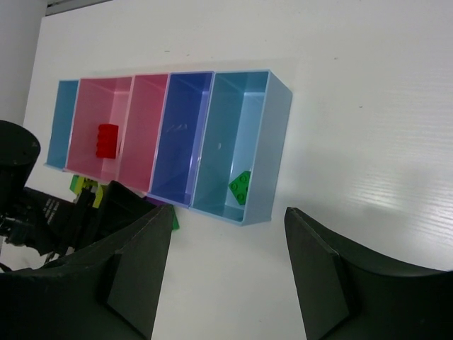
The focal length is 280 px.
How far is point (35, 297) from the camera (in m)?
0.047
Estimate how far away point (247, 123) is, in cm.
37.8
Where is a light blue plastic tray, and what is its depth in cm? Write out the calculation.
Position in the image: (250, 102)
Opposite edges: (204, 138), (281, 152)
Size in pixels = sqrt((281 - 204)^2 + (152 - 138)^2) = 78 px
Actual size ≈ 9.5 cm
Distance = focal length * actual size / size in pixels = 280 * 9.5 / 78 = 34.1 cm
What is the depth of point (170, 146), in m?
0.388
